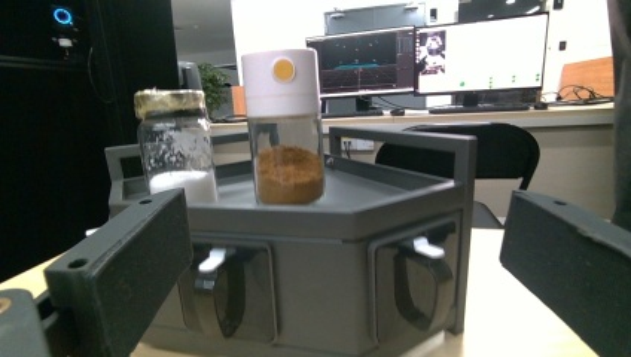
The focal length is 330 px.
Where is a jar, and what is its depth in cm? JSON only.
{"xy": [174, 128], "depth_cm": 24.9}
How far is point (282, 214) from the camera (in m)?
0.184
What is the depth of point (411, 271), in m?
0.195
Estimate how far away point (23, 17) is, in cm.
122.3
